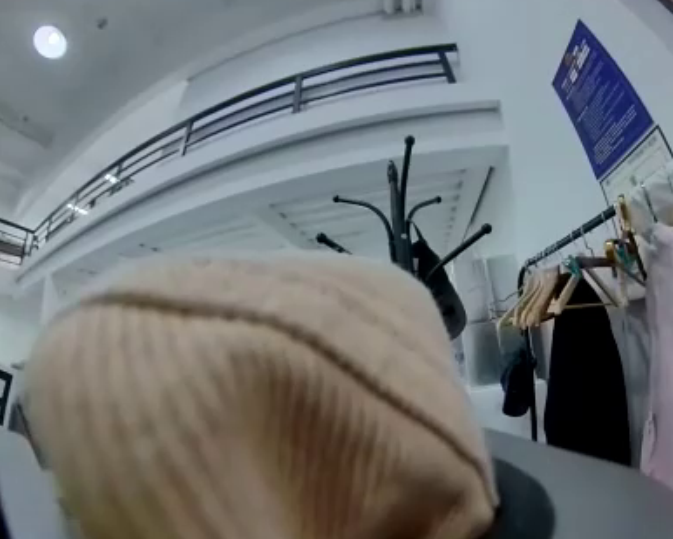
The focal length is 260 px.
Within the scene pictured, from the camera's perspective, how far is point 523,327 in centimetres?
58.7

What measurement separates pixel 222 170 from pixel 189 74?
2627mm

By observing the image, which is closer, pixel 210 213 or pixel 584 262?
pixel 584 262

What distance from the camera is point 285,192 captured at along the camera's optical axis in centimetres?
181.7

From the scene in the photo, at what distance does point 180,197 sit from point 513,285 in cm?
241.6

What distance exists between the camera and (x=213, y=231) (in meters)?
2.917

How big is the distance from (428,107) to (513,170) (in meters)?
0.645

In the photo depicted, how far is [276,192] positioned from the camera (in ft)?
5.965

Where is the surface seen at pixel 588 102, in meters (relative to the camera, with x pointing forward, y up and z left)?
(0.522, 0.558, -0.762)

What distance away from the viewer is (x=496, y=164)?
148.7 centimetres

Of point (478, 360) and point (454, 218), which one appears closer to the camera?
point (478, 360)

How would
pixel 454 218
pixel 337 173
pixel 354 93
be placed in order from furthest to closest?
1. pixel 454 218
2. pixel 354 93
3. pixel 337 173

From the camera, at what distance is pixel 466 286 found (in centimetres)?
125.0

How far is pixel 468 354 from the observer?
1.165 metres

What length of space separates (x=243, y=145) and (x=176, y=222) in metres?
0.866

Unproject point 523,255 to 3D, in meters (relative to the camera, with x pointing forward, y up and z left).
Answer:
(1.167, 0.085, -0.979)

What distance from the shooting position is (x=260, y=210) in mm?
2279
